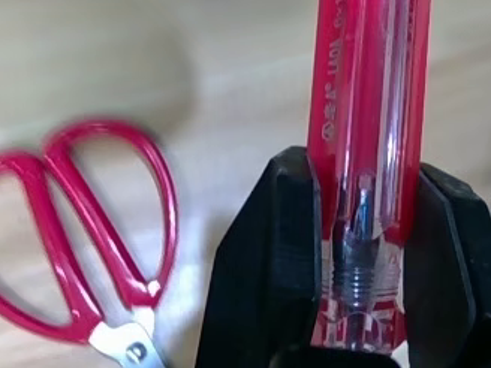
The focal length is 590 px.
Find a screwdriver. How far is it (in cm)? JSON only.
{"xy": [380, 115], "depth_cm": 11.9}
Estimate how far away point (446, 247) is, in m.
0.100
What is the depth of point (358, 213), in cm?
11.6
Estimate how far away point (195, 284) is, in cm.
26.0
